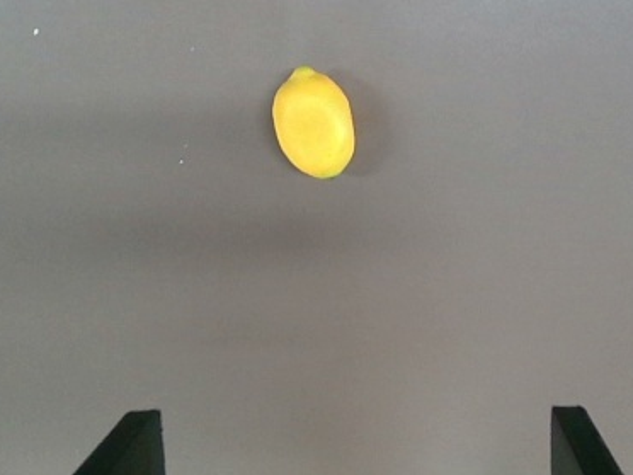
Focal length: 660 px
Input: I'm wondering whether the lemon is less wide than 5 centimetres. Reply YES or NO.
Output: NO.
